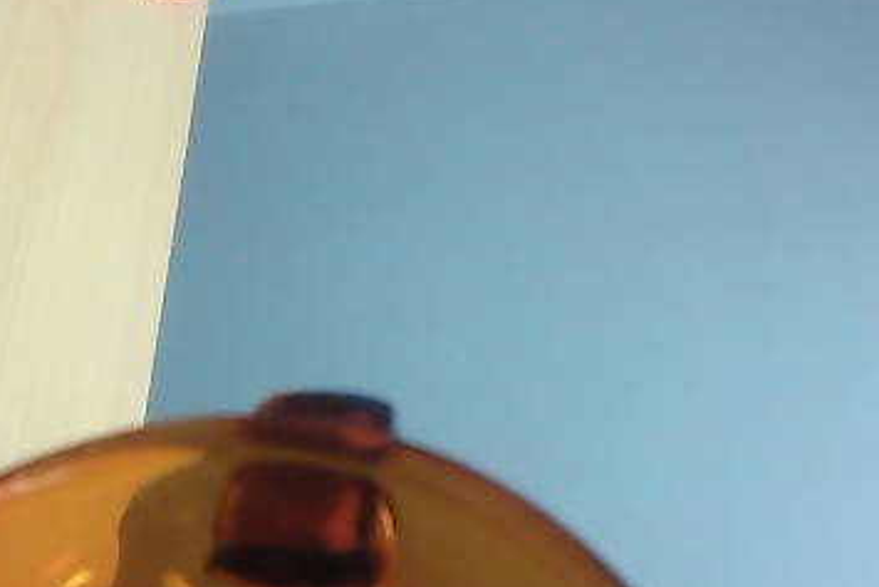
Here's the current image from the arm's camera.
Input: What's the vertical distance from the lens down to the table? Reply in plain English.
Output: The lens's height over the table is 27.4 centimetres.
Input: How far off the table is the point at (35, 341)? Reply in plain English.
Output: Relative to the table, the height of the point at (35, 341) is 0.0 centimetres.
